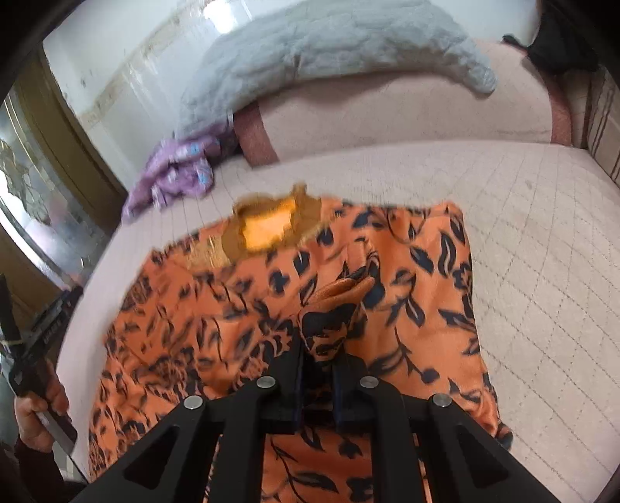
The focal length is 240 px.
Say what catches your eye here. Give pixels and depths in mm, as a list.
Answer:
- crumpled purple flowered garment (174,170): 415 mm

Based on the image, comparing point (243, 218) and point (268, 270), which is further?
point (243, 218)

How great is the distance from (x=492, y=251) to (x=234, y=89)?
467mm

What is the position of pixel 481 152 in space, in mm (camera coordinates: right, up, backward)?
(281, 201, -288)

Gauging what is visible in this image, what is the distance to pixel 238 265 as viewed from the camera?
25.0 cm

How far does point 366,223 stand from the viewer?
183 mm

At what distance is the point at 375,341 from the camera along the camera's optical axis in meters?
0.140

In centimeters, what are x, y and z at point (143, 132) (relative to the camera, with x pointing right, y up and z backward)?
(-75.1, 61.3, -70.6)

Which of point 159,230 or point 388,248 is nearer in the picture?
point 388,248

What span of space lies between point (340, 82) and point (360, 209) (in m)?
0.311

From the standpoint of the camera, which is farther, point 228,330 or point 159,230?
point 159,230

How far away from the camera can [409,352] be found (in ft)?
0.439

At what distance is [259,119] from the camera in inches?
15.95

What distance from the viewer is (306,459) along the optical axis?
10.6 centimetres

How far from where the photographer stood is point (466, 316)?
14.2 cm

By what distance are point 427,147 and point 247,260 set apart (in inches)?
13.84

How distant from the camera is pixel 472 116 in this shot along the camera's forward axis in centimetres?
30.0

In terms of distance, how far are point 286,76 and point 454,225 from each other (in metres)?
0.362
